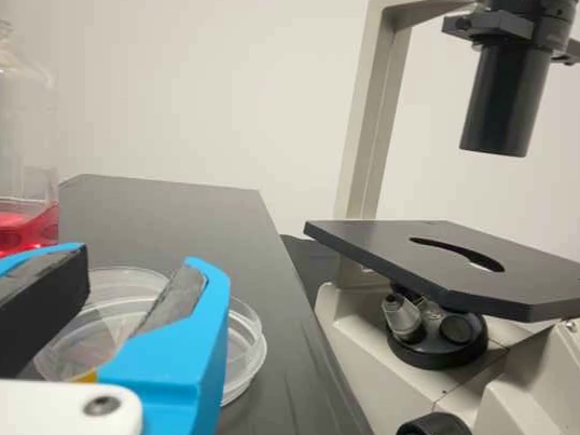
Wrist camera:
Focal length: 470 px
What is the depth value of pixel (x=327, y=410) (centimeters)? 19.1 centimeters
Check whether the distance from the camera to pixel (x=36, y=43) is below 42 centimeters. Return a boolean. False
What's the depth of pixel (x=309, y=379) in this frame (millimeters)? 214 millimeters
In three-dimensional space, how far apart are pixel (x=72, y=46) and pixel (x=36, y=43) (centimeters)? 6.7 centimeters
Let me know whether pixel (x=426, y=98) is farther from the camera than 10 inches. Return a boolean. True
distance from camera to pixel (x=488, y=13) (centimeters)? 32.7 centimeters
